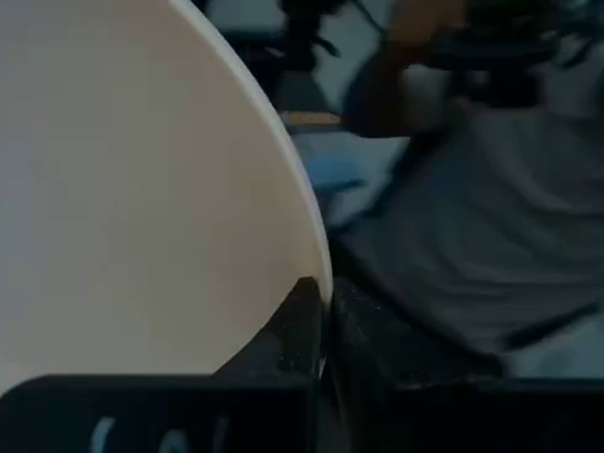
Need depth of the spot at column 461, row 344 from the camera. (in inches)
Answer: 20.0 in
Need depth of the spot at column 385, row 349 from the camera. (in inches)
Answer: 2.7 in
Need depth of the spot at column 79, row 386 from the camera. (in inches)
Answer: 1.3 in
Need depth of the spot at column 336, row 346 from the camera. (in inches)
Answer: 3.6 in
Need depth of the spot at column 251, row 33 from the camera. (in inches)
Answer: 25.2 in
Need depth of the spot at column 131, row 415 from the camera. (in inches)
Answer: 1.3 in
